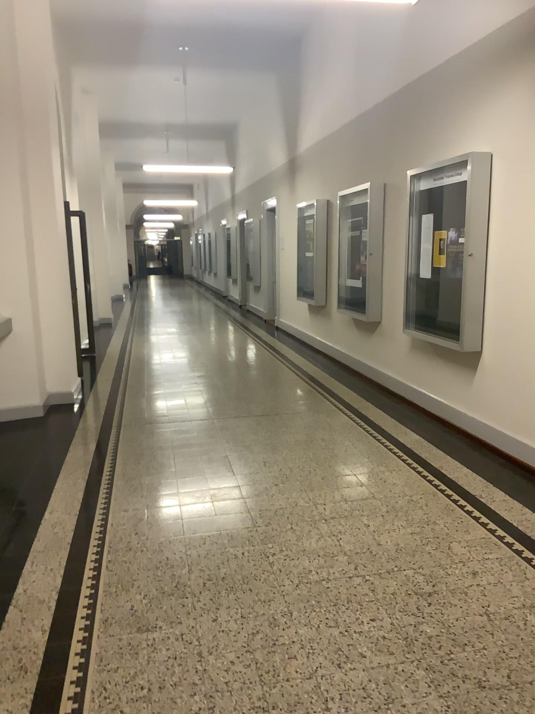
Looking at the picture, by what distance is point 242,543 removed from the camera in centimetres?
312

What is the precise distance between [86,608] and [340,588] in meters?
1.12

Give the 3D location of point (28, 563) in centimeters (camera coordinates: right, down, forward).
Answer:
(-118, 106, 295)

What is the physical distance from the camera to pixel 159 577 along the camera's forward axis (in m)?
2.81

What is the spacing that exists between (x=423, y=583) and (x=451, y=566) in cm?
23

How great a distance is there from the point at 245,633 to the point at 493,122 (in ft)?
12.3

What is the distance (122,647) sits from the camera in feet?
7.62

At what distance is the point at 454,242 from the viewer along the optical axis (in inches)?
190

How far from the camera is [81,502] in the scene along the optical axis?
3666 millimetres

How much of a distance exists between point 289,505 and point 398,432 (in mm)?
1633

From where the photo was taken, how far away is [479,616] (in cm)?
249

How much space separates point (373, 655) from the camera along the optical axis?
2.27 meters

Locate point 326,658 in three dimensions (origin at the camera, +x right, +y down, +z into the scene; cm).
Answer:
(23, 117, 225)

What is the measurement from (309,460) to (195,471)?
2.74 feet

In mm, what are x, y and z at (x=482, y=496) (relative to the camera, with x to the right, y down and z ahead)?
(1322, 902, 3643)

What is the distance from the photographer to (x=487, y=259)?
175 inches

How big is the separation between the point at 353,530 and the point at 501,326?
81.2 inches

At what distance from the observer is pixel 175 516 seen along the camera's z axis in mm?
3453
